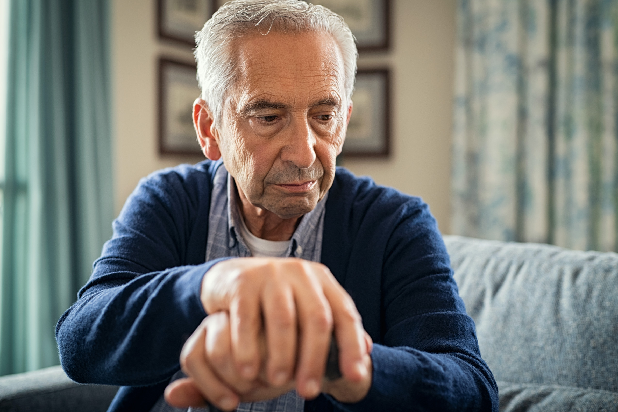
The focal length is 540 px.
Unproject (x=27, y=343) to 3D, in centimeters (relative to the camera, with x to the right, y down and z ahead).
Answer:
(-124, 60, 235)

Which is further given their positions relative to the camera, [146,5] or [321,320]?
[146,5]

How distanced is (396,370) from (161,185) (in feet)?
2.44

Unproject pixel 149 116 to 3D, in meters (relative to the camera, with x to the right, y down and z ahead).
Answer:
(-0.88, -0.50, 2.96)

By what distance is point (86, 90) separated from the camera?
2.51 meters

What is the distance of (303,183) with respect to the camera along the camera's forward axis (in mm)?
1052

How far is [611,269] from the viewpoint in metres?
1.19

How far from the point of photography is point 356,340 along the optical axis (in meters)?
0.56

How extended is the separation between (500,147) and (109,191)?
2.09 m

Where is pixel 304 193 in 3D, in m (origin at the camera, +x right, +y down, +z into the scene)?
(-0.01, -0.02, 1.06)

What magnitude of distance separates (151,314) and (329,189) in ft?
1.90

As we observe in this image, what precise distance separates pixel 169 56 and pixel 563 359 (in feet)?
8.55

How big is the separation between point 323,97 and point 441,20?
2.54 metres

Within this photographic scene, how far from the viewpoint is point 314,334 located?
535 mm

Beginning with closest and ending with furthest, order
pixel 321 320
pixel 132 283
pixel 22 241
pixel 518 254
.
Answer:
pixel 321 320 → pixel 132 283 → pixel 518 254 → pixel 22 241

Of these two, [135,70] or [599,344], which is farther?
[135,70]

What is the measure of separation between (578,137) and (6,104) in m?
2.76

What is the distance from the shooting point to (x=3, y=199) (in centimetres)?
230

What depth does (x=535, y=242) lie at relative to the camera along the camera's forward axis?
286 centimetres

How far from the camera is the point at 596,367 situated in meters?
1.08

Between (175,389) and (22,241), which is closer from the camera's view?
(175,389)

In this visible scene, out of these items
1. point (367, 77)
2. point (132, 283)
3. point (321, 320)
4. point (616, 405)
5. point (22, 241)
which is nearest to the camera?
point (321, 320)

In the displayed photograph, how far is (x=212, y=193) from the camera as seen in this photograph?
1.28 m
